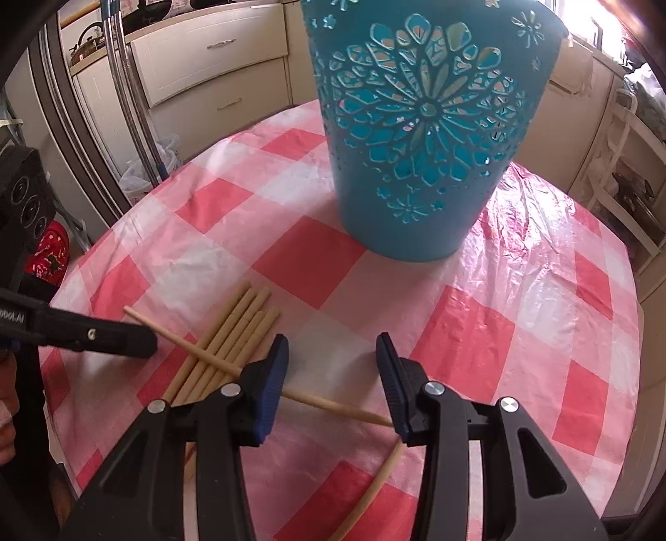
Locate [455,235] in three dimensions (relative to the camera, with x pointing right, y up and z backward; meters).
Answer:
(0.072, 0.026, -0.138)

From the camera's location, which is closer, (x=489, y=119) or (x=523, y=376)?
(x=489, y=119)

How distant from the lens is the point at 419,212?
0.12 meters

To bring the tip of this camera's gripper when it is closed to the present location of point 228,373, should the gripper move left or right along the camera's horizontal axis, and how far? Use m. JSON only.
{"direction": "left", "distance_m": 0.056}

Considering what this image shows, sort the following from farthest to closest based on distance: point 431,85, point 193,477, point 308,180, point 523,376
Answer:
point 308,180 > point 523,376 > point 193,477 > point 431,85

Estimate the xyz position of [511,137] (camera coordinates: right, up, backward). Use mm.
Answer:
(77, 61, -78)

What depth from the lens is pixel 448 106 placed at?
6.9cm

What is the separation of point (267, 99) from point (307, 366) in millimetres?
1454

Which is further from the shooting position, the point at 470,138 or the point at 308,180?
the point at 308,180

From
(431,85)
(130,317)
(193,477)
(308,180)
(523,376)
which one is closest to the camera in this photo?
(431,85)

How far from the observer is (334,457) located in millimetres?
97

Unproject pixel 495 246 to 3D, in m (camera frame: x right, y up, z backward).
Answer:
(0.120, 0.024, -0.161)

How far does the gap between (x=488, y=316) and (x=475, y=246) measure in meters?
0.06

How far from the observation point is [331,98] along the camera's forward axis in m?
0.09

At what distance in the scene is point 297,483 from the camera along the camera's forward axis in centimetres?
8.9

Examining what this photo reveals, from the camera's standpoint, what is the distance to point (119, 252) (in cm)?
17.2

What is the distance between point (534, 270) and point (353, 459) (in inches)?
6.85

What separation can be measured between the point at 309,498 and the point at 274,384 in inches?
2.42

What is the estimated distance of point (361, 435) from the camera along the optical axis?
0.10 meters

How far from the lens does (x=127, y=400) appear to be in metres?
0.11

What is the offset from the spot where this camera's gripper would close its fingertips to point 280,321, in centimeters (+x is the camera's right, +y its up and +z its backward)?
(-3.0, 1.3, -0.9)

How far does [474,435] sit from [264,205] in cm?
19.7

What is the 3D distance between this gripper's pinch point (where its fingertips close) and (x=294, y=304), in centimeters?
3.4

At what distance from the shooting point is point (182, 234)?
179mm

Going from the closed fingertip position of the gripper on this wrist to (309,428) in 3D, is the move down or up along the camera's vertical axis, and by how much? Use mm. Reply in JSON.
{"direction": "down", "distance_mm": 34}

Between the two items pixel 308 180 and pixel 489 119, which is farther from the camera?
pixel 308 180

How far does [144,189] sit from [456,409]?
827 millimetres
